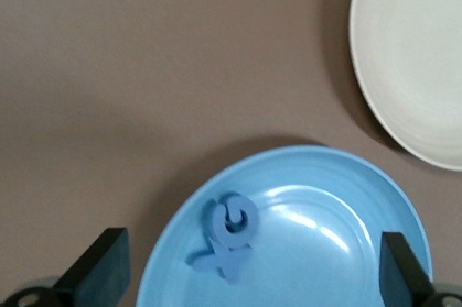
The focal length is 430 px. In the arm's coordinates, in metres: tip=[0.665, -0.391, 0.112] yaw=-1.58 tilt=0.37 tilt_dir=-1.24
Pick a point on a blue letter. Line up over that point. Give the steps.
Blue letter: at (227, 236)
Going straight down, the gripper lands at: (209, 199)
Gap right in the image ≈ 0.011 m
Gap up in the image ≈ -0.024 m
Image right, in the arm's axes = (cos(yaw), sin(yaw)) = (cos(-1.58), sin(-1.58)) = (-0.009, -1.000)
Image up, in the arm's axes = (-sin(yaw), cos(yaw)) = (1.000, -0.009)
Move = gap right × image right + gap up × image up = 0.011 × (-0.009, -1.000) + (-0.024) × (1.000, -0.009) = (-0.024, -0.011) m
Goal = tip + move = (0.665, -0.391) + (-0.024, -0.011) = (0.641, -0.402) m
Length of the move = √((-0.024)² + (-0.011)²) = 0.026 m
Lined up to begin with (within 0.02 m)? 0.026 ≥ 0.02, so no
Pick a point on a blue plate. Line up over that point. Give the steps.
Blue plate: at (290, 296)
Going straight down, the gripper lands at: (209, 199)
Gap right in the image ≈ 0.056 m
Gap up in the image ≈ -0.073 m
Image right, in the arm's axes = (cos(yaw), sin(yaw)) = (cos(-1.58), sin(-1.58)) = (-0.009, -1.000)
Image up, in the arm's axes = (-sin(yaw), cos(yaw)) = (1.000, -0.009)
Move = gap right × image right + gap up × image up = 0.056 × (-0.009, -1.000) + (-0.073) × (1.000, -0.009) = (-0.074, -0.055) m
Goal = tip + move = (0.665, -0.391) + (-0.074, -0.055) = (0.591, -0.446) m
Length of the move = √((-0.074)² + (-0.055)²) = 0.092 m
Lined up to begin with (within 0.02 m)? 0.092 ≥ 0.02, so no
